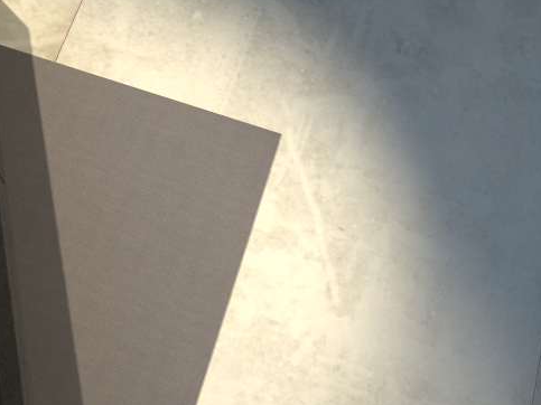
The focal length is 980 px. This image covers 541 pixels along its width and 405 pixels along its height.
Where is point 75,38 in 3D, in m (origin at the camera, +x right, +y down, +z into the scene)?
(-1.31, -1.09, 6.49)

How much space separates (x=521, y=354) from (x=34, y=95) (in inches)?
136

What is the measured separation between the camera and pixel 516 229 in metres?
6.40

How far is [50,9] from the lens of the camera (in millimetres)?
6527

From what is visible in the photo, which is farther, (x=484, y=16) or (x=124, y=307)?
(x=484, y=16)

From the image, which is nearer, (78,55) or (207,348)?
(207,348)

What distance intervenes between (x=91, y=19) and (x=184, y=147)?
1.11 m

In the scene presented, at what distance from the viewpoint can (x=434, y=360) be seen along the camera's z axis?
20.1ft

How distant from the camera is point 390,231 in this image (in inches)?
249

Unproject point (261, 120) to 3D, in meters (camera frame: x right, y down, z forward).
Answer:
(-0.06, -0.54, 6.45)

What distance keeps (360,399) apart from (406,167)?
148cm

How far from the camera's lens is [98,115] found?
635 cm

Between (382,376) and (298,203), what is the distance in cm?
115

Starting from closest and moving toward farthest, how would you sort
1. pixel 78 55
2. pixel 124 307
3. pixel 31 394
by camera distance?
1. pixel 31 394
2. pixel 124 307
3. pixel 78 55

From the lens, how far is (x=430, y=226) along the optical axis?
250 inches

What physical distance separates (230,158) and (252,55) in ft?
2.45

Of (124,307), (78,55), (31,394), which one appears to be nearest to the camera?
(31,394)

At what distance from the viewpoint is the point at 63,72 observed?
6406 millimetres

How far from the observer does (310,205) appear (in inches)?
249

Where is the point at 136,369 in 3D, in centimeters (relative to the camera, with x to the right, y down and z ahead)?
(-79, 96, 596)

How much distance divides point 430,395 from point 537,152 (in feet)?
5.68

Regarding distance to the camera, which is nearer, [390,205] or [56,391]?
[56,391]

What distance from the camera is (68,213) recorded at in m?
6.17
